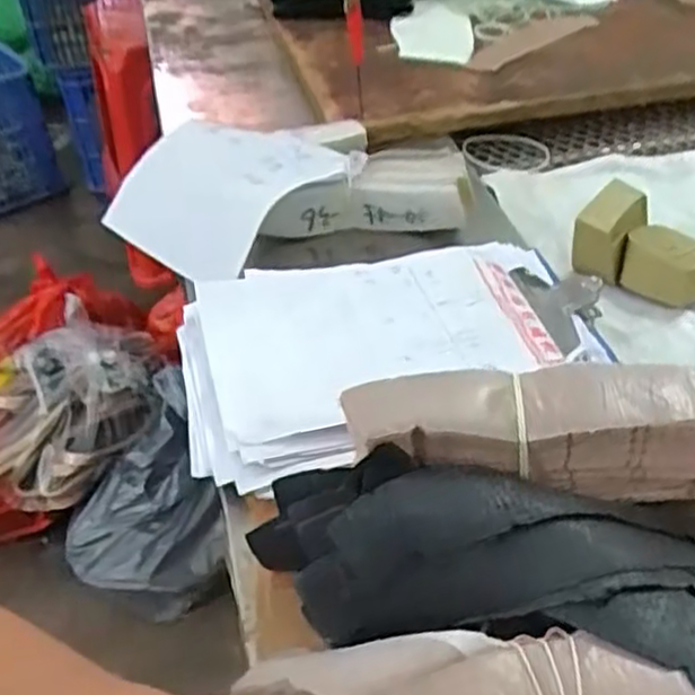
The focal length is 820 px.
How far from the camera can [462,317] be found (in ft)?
1.572

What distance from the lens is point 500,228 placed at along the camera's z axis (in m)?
0.583

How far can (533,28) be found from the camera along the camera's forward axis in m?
0.830

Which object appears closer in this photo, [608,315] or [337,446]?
[337,446]

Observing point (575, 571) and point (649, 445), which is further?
point (649, 445)

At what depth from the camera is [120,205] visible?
0.568 metres

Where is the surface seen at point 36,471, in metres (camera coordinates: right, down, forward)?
(-0.447, 0.179, 1.195)

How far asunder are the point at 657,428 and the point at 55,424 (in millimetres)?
1044

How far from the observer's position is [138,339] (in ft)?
4.366

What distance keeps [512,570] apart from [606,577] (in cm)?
3.6

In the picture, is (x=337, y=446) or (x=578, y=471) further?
(x=337, y=446)

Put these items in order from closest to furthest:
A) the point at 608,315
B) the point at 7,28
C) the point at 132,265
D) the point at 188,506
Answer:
the point at 608,315, the point at 188,506, the point at 132,265, the point at 7,28

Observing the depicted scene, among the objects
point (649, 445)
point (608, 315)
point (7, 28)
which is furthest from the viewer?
point (7, 28)

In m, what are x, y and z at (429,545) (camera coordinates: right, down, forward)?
(0.033, 0.081, 0.329)

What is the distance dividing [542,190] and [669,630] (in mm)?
423

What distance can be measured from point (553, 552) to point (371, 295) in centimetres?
22.2

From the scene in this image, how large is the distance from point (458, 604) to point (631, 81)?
57.9 cm

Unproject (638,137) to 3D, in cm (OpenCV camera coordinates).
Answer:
(26.1, -18.9, 73.3)

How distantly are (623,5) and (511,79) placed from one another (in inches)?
8.50

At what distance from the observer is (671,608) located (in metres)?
0.302

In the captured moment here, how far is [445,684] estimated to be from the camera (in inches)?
11.22

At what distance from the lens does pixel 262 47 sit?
86.7cm

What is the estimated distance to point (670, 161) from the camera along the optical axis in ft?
2.254
